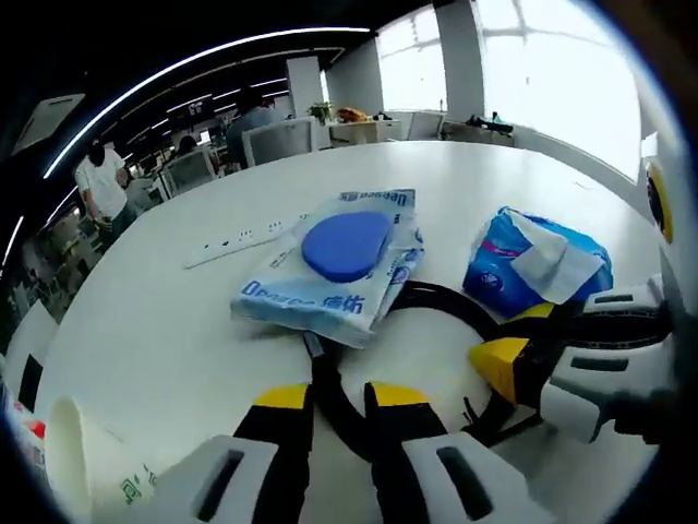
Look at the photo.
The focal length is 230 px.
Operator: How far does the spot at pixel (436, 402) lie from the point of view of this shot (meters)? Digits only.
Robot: 0.113
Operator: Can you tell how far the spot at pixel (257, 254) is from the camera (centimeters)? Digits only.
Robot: 25.7
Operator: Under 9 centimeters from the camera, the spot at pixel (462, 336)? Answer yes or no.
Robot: No
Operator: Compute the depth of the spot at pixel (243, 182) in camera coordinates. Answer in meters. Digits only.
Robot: 0.564
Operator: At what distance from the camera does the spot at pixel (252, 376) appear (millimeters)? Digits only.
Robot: 141
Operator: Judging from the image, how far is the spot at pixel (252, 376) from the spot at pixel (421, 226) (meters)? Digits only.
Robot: 0.239
